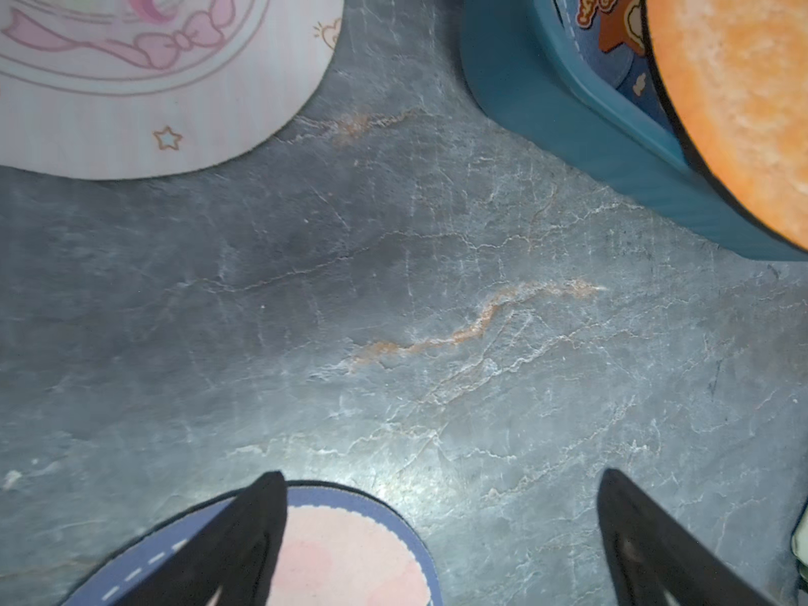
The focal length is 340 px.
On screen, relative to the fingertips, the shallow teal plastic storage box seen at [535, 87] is higher.
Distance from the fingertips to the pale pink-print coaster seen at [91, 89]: 17.3 centimeters.
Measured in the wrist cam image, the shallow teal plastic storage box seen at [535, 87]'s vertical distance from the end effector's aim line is 9.8 centimeters up.
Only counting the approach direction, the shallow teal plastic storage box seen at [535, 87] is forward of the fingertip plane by 10.0 centimeters.
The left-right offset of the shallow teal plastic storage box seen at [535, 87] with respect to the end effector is 4.3 centimeters right.
